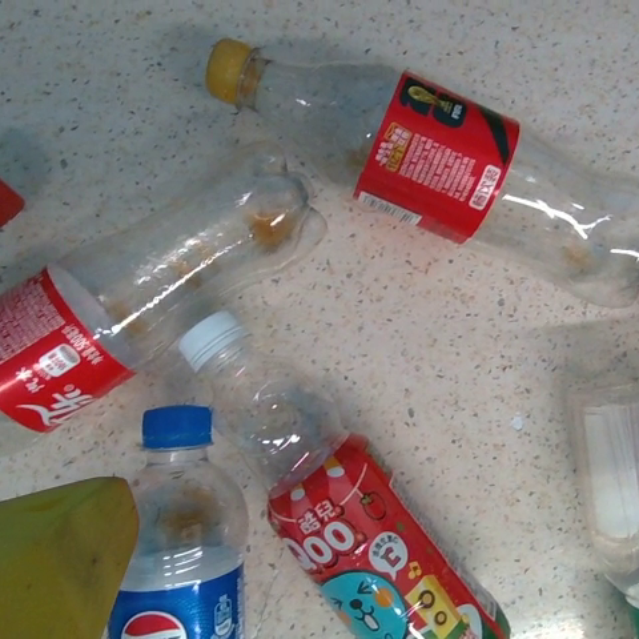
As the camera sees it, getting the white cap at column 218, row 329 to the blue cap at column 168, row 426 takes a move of 1.9 cm to the left, 4.3 cm down and 1.2 cm back.
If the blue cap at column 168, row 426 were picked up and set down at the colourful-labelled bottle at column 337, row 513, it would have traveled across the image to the right.
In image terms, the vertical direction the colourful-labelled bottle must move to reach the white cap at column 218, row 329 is up.
